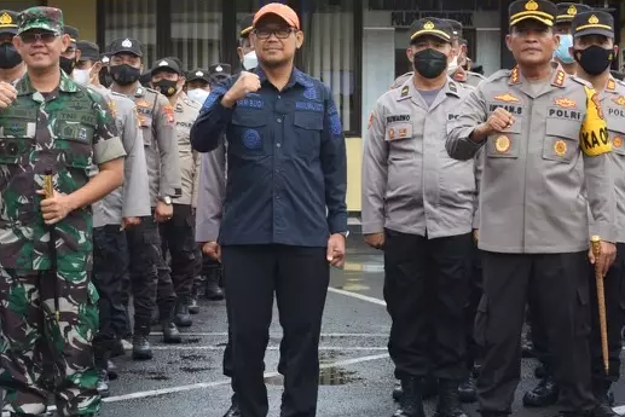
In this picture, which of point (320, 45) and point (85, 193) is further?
point (320, 45)

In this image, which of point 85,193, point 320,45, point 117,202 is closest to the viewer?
point 85,193

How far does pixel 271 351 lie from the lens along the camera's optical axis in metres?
11.0

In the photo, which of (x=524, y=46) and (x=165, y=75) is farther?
(x=165, y=75)

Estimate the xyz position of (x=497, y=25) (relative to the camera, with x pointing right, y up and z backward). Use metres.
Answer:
(2.84, 2.81, -21.81)

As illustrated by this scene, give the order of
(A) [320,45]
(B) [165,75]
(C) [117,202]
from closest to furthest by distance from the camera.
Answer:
(C) [117,202]
(B) [165,75]
(A) [320,45]

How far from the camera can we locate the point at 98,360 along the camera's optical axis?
9.42m

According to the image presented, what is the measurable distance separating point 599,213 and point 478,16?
14692 millimetres

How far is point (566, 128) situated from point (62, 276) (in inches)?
106

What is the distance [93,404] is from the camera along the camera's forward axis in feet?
24.1

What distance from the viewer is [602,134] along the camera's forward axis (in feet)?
23.9

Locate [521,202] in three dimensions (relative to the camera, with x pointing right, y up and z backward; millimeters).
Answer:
(1071, 31, -7261)

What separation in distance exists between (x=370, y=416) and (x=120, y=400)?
1638 mm

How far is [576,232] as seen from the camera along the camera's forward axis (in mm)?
7273

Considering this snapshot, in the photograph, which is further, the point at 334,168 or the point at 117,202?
the point at 117,202

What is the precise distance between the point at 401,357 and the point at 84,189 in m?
2.32

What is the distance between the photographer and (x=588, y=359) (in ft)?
24.2

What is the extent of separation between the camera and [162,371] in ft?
32.9

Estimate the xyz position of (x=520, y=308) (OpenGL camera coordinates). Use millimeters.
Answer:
(1075, -519, -7326)

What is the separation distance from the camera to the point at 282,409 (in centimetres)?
741

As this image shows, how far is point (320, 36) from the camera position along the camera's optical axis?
21910 millimetres

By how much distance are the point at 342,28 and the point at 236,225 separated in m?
14.9

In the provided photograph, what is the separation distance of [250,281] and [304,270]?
282mm
